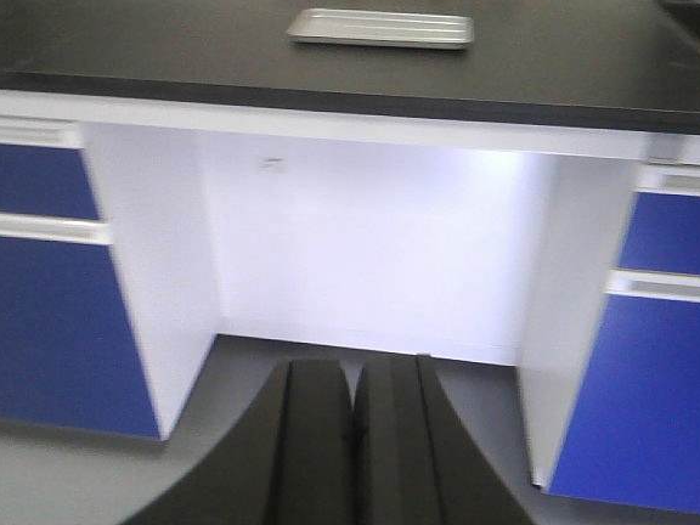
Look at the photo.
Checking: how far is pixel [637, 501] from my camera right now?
about 969 millimeters

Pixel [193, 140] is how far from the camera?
about 1099 millimeters

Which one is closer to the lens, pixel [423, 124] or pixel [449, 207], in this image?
pixel [423, 124]

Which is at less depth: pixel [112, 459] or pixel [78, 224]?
pixel [78, 224]

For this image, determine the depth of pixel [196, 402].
about 1207 millimeters

